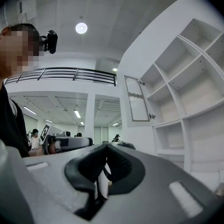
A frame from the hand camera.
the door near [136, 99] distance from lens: 2.1 feet
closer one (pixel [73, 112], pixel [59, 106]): Pixel [59, 106]
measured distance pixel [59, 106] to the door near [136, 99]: 11.5 feet
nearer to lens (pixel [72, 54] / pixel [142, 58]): Pixel [142, 58]
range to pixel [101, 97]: 6.8 feet
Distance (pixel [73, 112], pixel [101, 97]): 8.4 feet
